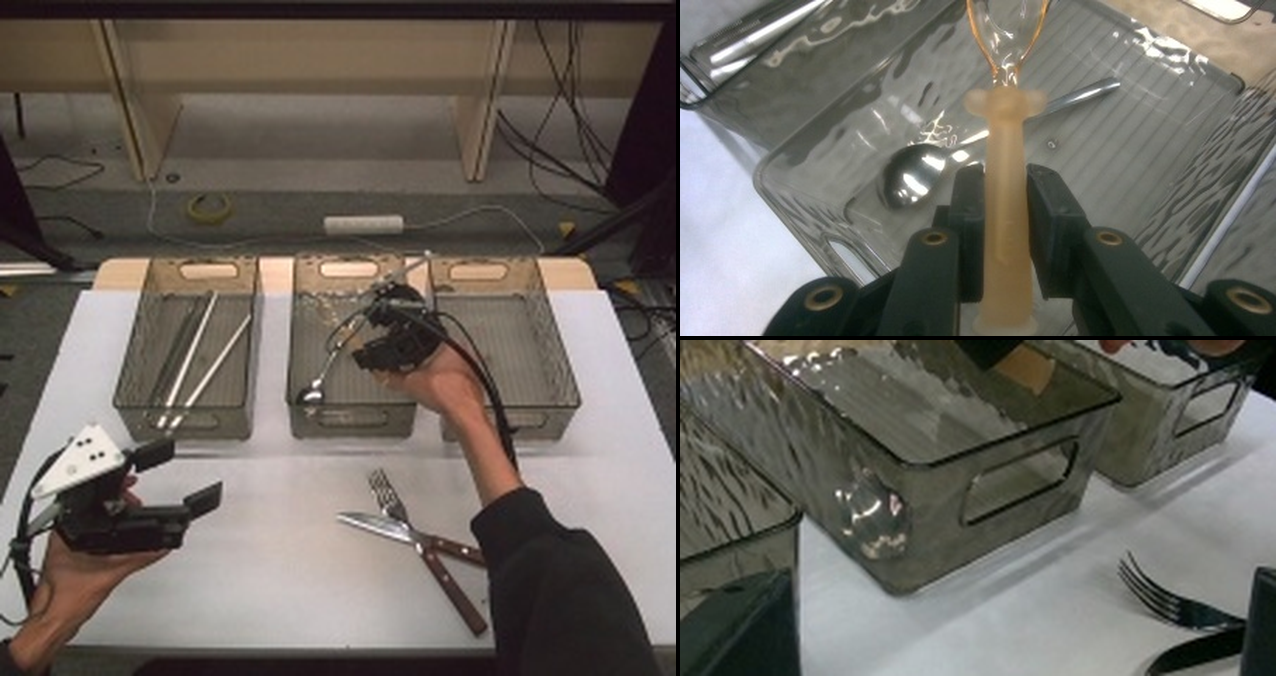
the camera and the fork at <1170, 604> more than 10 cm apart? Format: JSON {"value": true}
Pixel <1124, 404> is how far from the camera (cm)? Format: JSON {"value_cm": 37.9}
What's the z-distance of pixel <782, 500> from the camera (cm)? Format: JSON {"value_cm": 21.5}
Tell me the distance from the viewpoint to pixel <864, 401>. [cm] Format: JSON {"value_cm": 43.4}
